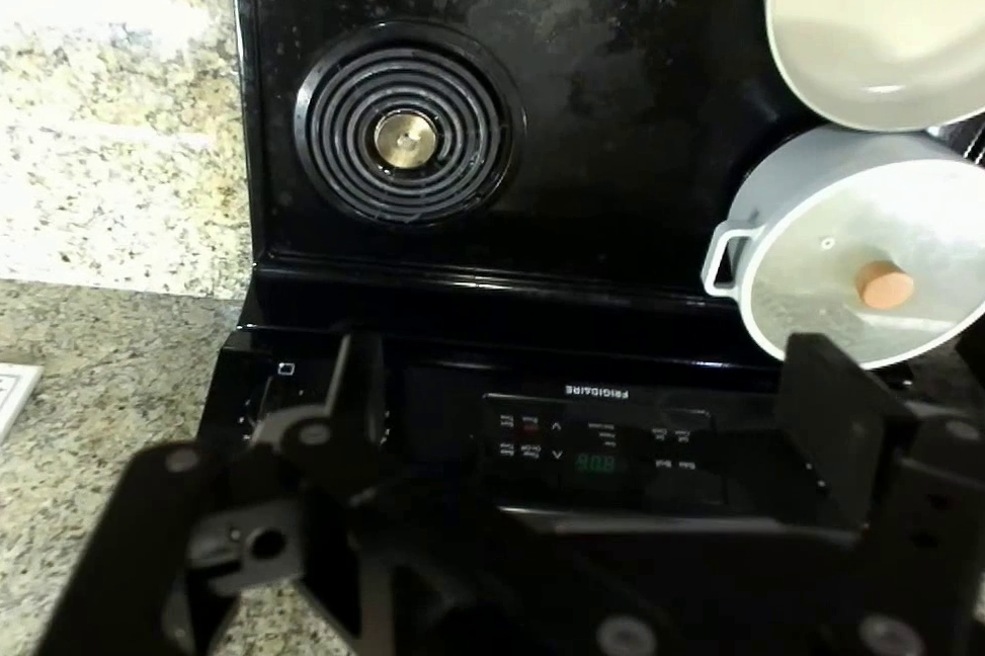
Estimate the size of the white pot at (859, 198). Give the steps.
Actual size ≈ 27.2 cm
Edge pixels: (772, 154), (953, 335)
Size in the image = √((953 − 772)² + (335 − 154)²) = 256 px
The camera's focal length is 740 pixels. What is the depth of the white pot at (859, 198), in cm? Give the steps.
Distance from the camera = focal length × actual size ÷ size in the image = 740 × 27.2 ÷ 256 = 78.6 cm
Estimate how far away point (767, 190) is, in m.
0.746
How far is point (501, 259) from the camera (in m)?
0.870
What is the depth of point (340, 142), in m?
0.771
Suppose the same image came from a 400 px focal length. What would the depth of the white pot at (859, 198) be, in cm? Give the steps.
Distance from the camera = focal length × actual size ÷ size in the image = 400 × 27.2 ÷ 256 = 42.5 cm
